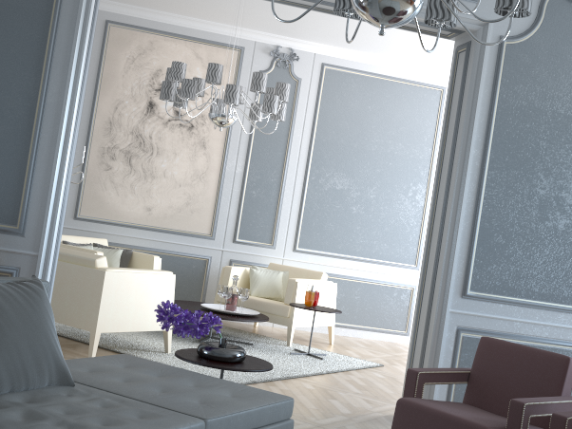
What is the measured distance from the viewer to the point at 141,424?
93.4 inches

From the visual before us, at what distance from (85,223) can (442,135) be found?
3.98 meters

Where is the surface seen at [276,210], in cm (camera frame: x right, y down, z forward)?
(-9, -4, 804)

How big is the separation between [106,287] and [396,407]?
7.70 feet

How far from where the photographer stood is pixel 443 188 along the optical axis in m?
4.69

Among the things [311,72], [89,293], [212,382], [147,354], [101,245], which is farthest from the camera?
[311,72]

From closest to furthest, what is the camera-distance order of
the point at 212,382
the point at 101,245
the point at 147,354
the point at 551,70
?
the point at 212,382, the point at 551,70, the point at 147,354, the point at 101,245

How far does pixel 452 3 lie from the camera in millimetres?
2848

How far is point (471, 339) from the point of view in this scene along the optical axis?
456 cm

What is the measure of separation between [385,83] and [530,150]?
3760 mm

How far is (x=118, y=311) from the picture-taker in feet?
17.2

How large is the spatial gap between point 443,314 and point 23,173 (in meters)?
2.28

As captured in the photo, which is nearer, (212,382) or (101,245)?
(212,382)

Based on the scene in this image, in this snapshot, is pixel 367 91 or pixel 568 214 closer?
pixel 568 214

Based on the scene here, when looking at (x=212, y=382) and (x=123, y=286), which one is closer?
(x=212, y=382)

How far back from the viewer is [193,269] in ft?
25.9

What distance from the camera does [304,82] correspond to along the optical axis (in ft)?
26.5

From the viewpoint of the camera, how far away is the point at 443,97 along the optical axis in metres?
8.35

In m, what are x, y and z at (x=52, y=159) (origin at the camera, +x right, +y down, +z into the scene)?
(-1.13, -0.27, 4.10)

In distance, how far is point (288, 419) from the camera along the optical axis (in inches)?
121

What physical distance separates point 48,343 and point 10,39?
1.96 m

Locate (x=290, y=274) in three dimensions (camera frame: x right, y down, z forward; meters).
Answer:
(0.04, 0.54, 7.58)

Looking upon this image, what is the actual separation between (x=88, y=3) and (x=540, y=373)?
272 centimetres
